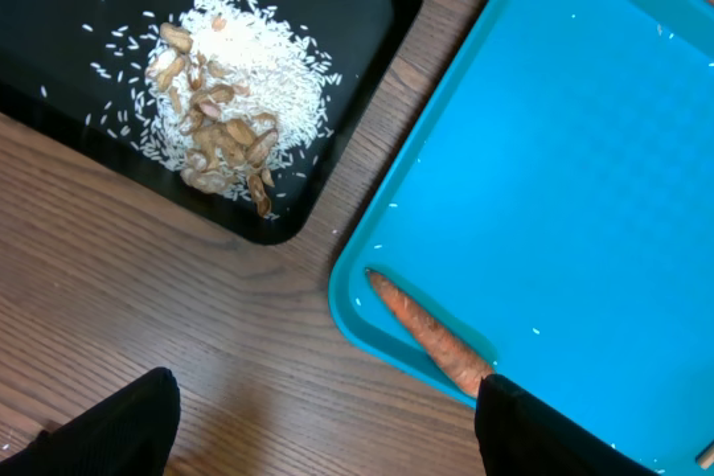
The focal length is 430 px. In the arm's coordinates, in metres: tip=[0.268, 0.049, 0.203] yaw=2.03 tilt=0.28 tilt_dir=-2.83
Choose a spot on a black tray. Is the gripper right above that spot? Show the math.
Black tray: at (24, 66)
Going straight down, the gripper lands at: (315, 234)
Offset right in the image ≈ -0.187 m
Offset up in the image ≈ 0.109 m
Image right, in the arm's axes = (cos(yaw), sin(yaw)) = (cos(2.03), sin(2.03)) = (-0.443, 0.896)
Image up, in the arm's axes = (-sin(yaw), cos(yaw)) = (-0.896, -0.443)
Move = offset right × image right + offset up × image up = -0.187 × (-0.443, 0.896) + 0.109 × (-0.896, -0.443) = (-0.015, -0.216) m
Target = tip + move = (0.268, 0.049) + (-0.015, -0.216) = (0.253, -0.167) m
Length of the move = √((-0.015)² + (-0.216)²) = 0.217 m
Lined up (within 0.02 m)? 0.217 ≥ 0.02, so no
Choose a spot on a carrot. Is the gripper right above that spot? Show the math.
Carrot: at (435, 340)
Going straight down, the gripper lands at: (315, 234)
Offset right in the image ≈ 0.082 m
Offset up in the image ≈ -0.069 m
Image right, in the arm's axes = (cos(yaw), sin(yaw)) = (cos(2.03), sin(2.03)) = (-0.443, 0.896)
Image up, in the arm's axes = (-sin(yaw), cos(yaw)) = (-0.896, -0.443)
Move = offset right × image right + offset up × image up = 0.082 × (-0.443, 0.896) + (-0.069) × (-0.896, -0.443) = (0.025, 0.104) m
Target = tip + move = (0.268, 0.049) + (0.025, 0.104) = (0.293, 0.153) m
Length of the move = √(0.025² + 0.104²) = 0.107 m
Lined up (within 0.02 m)? 0.107 ≥ 0.02, so no
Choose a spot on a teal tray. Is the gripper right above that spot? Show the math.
Teal tray: at (566, 198)
Going straight down, the gripper lands at: (315, 234)
Offset right in the image ≈ 0.175 m
Offset up in the image ≈ 0.027 m
Image right, in the arm's axes = (cos(yaw), sin(yaw)) = (cos(2.03), sin(2.03)) = (-0.443, 0.896)
Image up, in the arm's axes = (-sin(yaw), cos(yaw)) = (-0.896, -0.443)
Move = offset right × image right + offset up × image up = 0.175 × (-0.443, 0.896) + 0.027 × (-0.896, -0.443) = (-0.102, 0.145) m
Target = tip + move = (0.268, 0.049) + (-0.102, 0.145) = (0.166, 0.194) m
Length of the move = √((-0.102)² + 0.145²) = 0.177 m
Lined up (within 0.02 m)? 0.177 ≥ 0.02, so no
